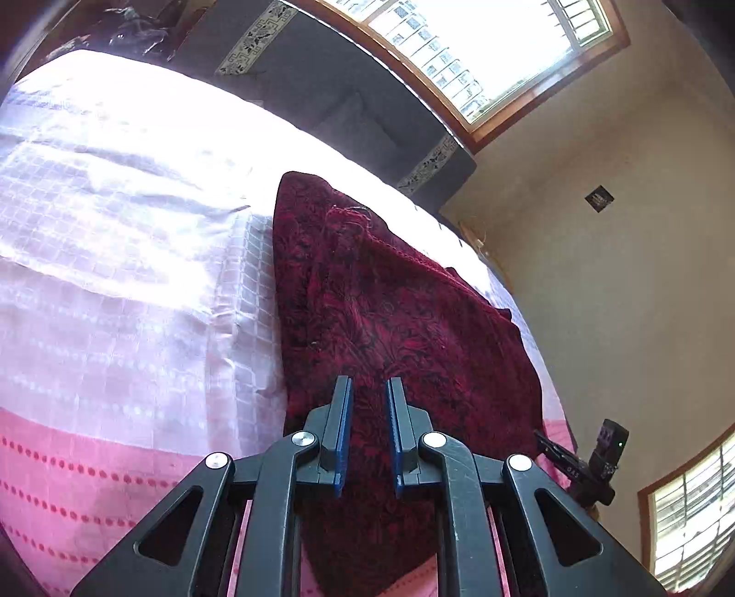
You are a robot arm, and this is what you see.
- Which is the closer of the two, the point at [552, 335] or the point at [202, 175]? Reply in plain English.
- The closer one is the point at [202, 175].
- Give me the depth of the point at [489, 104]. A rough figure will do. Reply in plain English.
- Depth: 135 centimeters.
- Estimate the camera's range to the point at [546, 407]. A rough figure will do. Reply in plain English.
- The camera is 55 centimeters from the point at [546, 407].
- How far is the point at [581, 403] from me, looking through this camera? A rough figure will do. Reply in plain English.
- That's 130 centimeters.
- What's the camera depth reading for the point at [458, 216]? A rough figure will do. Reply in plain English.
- Approximately 181 centimeters.
